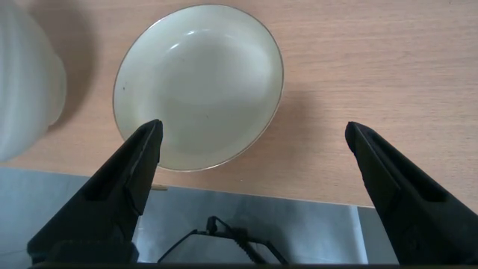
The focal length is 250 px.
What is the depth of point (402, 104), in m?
0.185
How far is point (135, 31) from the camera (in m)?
0.267
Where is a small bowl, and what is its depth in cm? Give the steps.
Position in the image: (199, 78)
Edges: (137, 39), (261, 133)
Apparent size = √((261 − 137)² + (133 − 39)²) = 156 px
Actual size ≈ 13.8 cm
Depth = focal length × actual size / apparent size = 250 × 13.8 / 156 = 22.1 cm
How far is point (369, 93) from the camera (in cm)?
19.3
